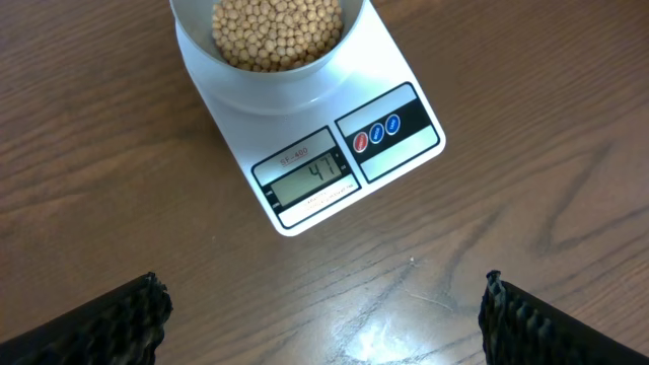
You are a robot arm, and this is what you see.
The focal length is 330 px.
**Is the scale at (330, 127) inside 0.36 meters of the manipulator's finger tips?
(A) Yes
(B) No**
(A) Yes

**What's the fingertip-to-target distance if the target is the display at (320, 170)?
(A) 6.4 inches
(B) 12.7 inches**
(A) 6.4 inches

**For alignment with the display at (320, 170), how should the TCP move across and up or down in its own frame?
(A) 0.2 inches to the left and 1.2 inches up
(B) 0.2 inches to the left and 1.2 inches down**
(B) 0.2 inches to the left and 1.2 inches down

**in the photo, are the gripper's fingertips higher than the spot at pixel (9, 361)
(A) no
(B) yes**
(B) yes

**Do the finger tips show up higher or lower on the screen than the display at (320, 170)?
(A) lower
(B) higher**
(A) lower

